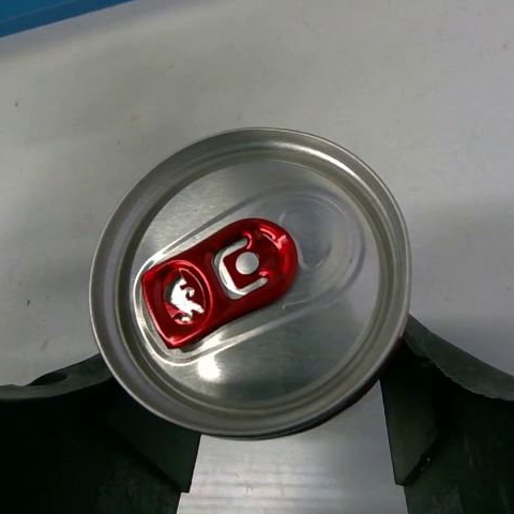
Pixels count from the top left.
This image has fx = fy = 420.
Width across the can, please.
68 mm
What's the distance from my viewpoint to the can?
89 mm
